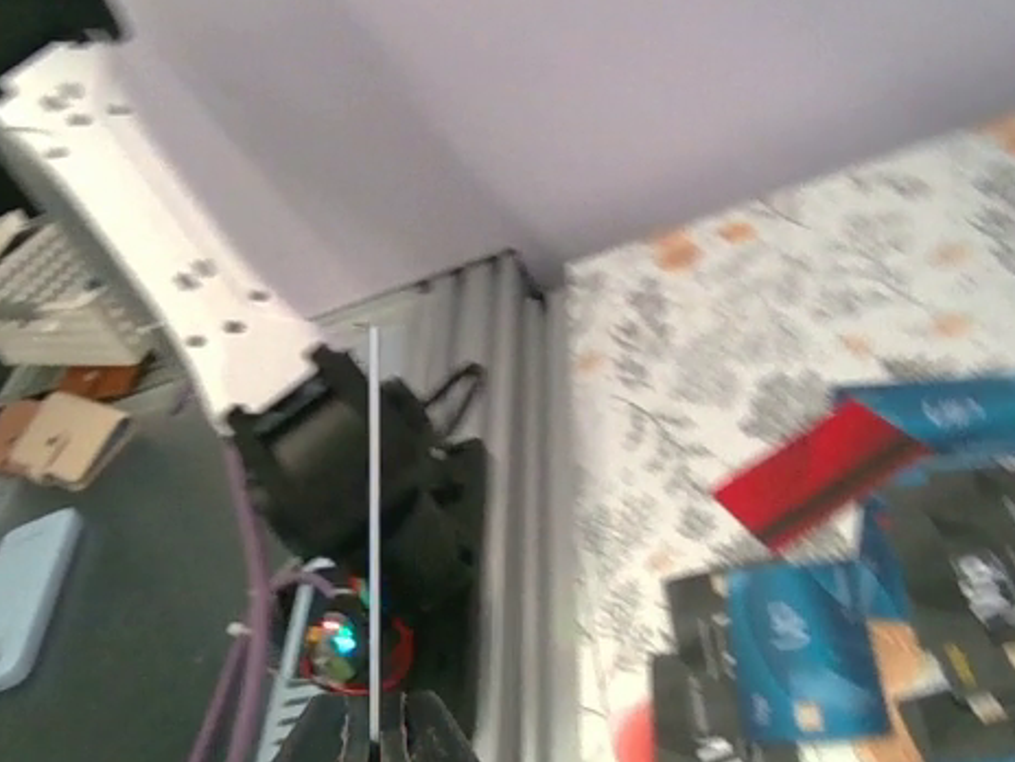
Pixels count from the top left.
Prompt: The black card at column 981, row 524 stays where it is. Does the blue VIP card at column 812, row 699 need to be moved left or right to reach it?
Response: right

Prompt: The blue VIP card at column 812, row 699 remains still. In the picture, must the black card at column 981, row 524 travel down or up to get to it?
Response: down

Prompt: Which way does the blue VIP card at column 812, row 699 have to go in the picture to reach the red card at column 852, row 452? Up or down?
Response: up

Prompt: Looking at the gripper camera image, is the blue VIP card at column 812, row 699 wider than 30 mm?
Response: yes

Prompt: Does the red card at column 852, row 452 need to be pushed right or left to be horizontally centred in the photo?
Response: left

